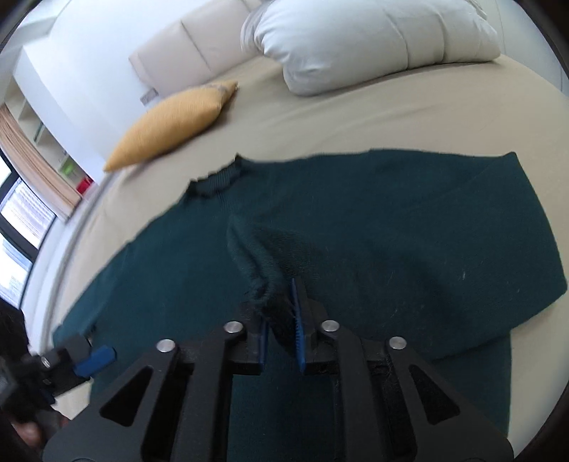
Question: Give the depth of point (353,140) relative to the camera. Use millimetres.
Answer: 252

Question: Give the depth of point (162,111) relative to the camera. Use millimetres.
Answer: 517

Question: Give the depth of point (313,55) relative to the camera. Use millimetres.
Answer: 292

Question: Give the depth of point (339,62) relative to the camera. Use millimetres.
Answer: 296

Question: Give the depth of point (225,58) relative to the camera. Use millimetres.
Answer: 1341

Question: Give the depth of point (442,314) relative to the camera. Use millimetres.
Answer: 108

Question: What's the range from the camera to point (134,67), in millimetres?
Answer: 1275

